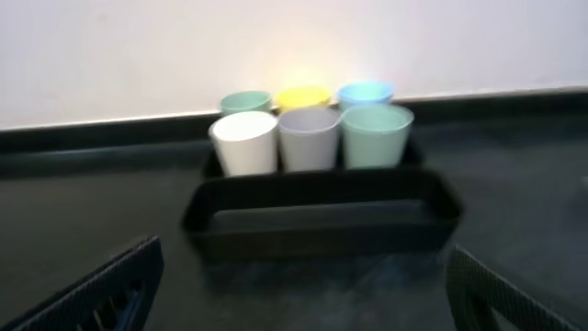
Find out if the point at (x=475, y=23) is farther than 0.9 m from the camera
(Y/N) N.
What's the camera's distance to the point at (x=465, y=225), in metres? That's 0.303 m.
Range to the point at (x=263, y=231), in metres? Around 0.265 m.
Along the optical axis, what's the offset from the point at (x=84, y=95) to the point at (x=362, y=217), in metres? Estimated -0.160 m.
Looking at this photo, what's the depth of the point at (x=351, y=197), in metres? 0.342 m or so.
